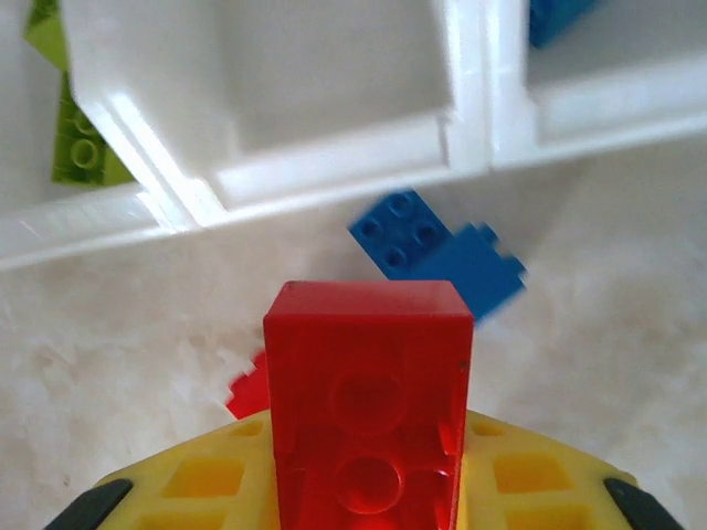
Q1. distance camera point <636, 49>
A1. 0.176 m

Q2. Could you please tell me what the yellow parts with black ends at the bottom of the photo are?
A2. They appear to be the fingers of the gripper.

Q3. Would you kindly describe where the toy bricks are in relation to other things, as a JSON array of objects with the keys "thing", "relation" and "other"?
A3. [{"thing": "green bricks", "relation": "in", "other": "left compartment of the white tray"}, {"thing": "blue brick at the top right", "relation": "in", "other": "right compartment of the white tray"}, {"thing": "blue bricks near the middle", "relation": "next to", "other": "white tray"}, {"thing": "large red brick in front", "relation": "between", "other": "yellow gripper fingers"}]

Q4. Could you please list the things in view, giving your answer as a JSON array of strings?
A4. ["white plastic tray with compartments", "green toy bricks", "blue toy bricks", "red toy bricks", "yellow gripper fingers with black parts", "beige mottled surface"]

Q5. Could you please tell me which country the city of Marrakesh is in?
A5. Marrakesh is in Morocco.

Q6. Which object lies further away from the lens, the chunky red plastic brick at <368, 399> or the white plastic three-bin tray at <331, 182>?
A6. The white plastic three-bin tray

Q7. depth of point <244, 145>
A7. 0.209 m

